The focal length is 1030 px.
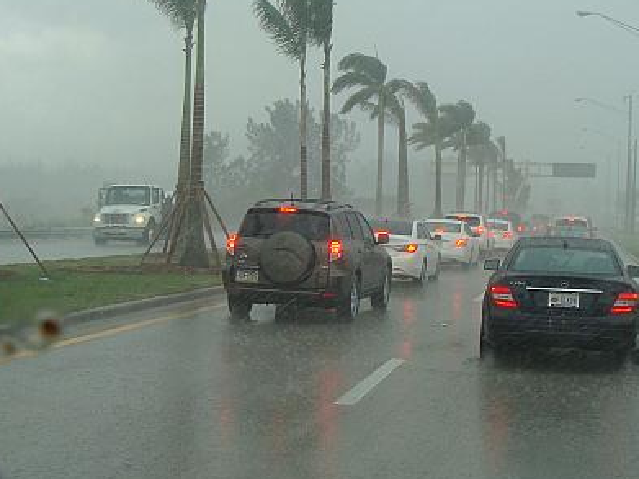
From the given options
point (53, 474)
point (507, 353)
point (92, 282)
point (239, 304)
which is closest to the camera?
point (53, 474)

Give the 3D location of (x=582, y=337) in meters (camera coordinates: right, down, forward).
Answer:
(2.80, 1.04, 10.86)

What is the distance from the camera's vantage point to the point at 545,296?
1100 centimetres

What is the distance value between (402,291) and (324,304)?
23.4 feet

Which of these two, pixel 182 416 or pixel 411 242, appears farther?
pixel 411 242

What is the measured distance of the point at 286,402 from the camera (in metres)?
8.99

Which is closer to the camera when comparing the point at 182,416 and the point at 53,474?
the point at 53,474

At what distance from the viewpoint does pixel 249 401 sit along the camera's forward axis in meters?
9.05

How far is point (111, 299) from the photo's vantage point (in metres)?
16.2

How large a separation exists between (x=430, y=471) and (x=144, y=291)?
1190 cm

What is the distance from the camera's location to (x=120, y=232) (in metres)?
41.6

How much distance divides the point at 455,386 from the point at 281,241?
502 cm

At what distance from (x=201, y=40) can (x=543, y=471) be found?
19456 mm

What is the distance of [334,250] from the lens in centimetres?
1490

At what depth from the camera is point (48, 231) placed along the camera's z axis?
50.9 meters

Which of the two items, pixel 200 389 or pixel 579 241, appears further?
pixel 579 241

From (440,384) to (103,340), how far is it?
4629 mm

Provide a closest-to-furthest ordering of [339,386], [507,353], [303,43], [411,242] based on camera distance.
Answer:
[339,386]
[507,353]
[411,242]
[303,43]

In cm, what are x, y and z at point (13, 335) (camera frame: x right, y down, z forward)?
(-354, 112, 1219)

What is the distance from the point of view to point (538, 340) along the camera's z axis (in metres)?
11.1

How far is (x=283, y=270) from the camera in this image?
14470 mm

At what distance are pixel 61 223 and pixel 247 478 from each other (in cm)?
6479

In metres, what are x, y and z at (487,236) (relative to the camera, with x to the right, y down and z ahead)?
(6.48, -0.13, 39.51)
